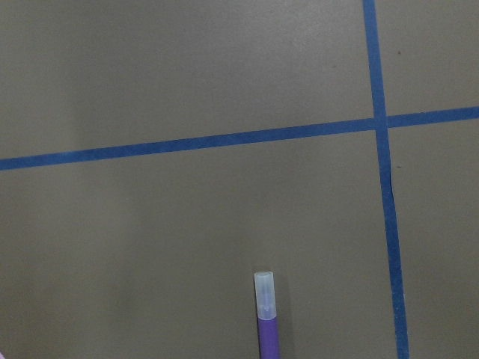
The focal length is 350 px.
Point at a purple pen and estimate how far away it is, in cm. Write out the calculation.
Position in the image: (263, 278)
Endpoints: (257, 316), (275, 314)
Apparent size = √((275 − 257)² + (316 − 314)²) = 18 px
Physical size ≈ 1.4 cm
Depth = focal length × physical size ÷ apparent size = 350 × 1.4 ÷ 18 = 27.2 cm
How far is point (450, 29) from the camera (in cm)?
27.7
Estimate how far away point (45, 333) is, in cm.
28.9
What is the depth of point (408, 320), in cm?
28.0
